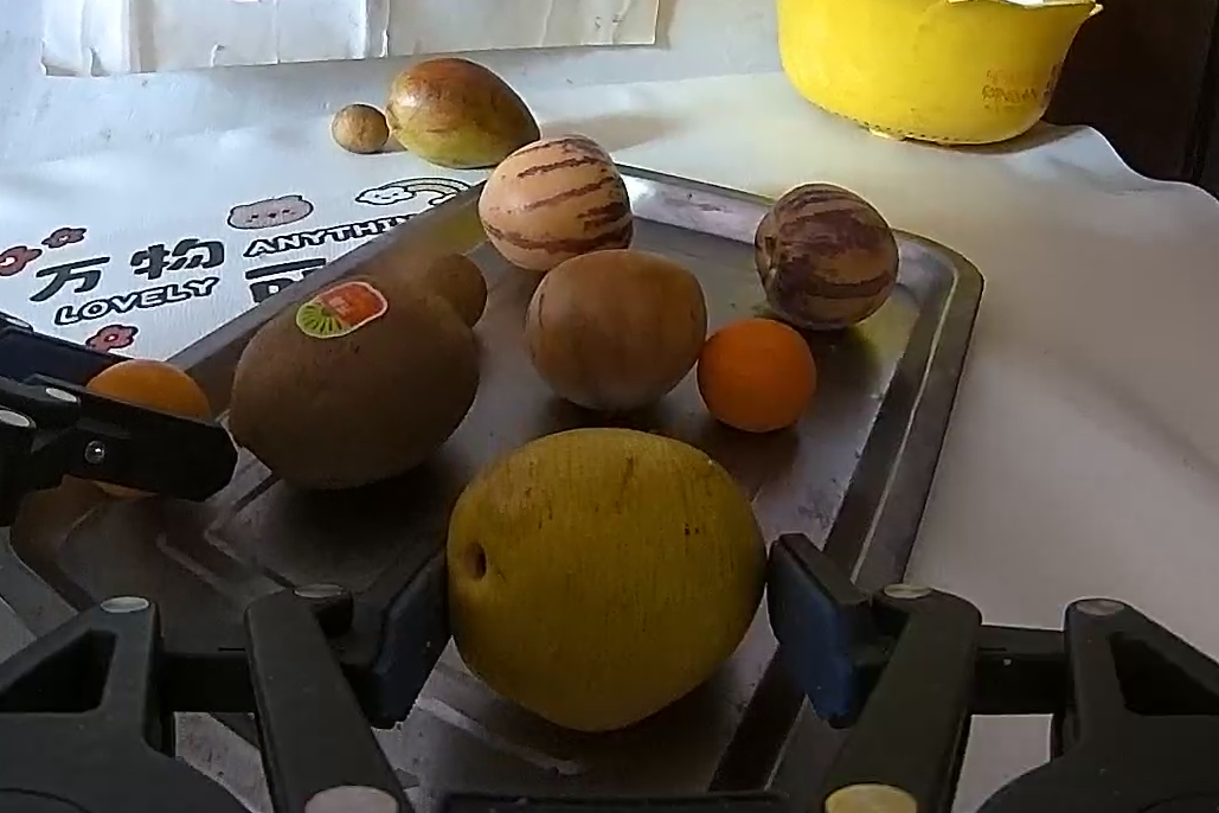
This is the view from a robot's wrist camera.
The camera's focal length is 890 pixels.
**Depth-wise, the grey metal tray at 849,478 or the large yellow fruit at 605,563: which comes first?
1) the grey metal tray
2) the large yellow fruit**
2

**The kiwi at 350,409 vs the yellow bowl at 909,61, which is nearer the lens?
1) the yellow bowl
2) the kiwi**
2

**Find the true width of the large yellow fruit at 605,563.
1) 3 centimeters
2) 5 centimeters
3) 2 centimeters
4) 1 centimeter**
2

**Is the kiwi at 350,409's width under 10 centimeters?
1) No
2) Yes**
2

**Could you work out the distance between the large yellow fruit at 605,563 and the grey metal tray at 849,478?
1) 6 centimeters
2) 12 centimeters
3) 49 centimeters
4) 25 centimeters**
2

